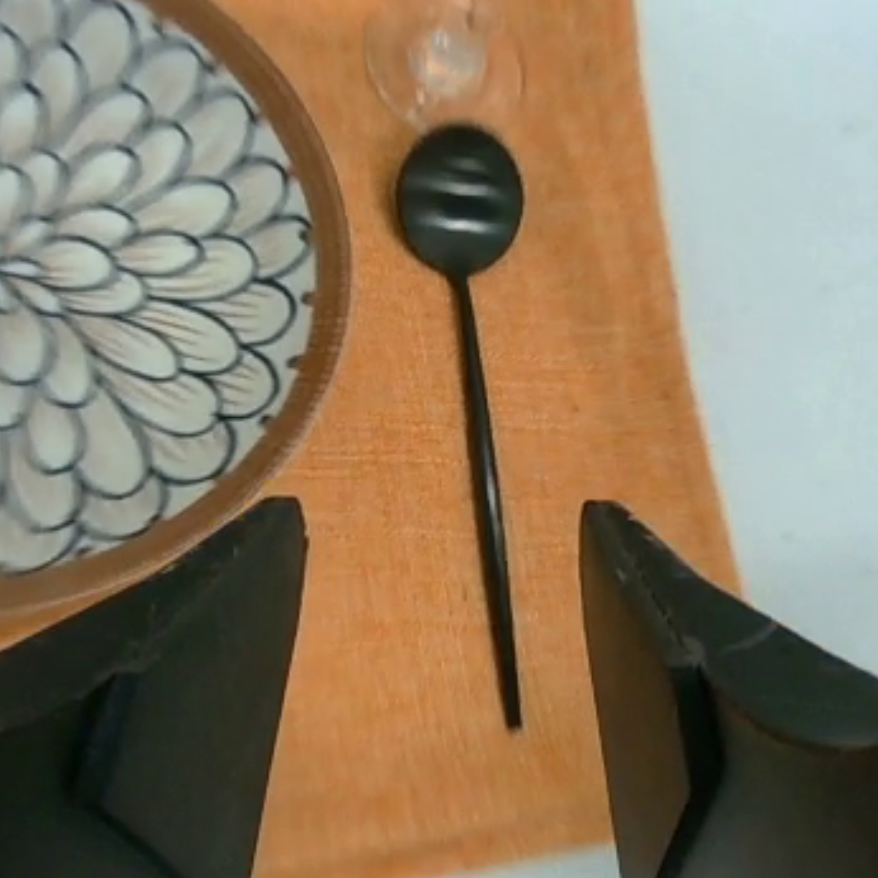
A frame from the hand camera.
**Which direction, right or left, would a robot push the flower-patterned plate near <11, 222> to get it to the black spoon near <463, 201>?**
right

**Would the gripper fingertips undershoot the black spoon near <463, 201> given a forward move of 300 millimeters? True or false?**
false

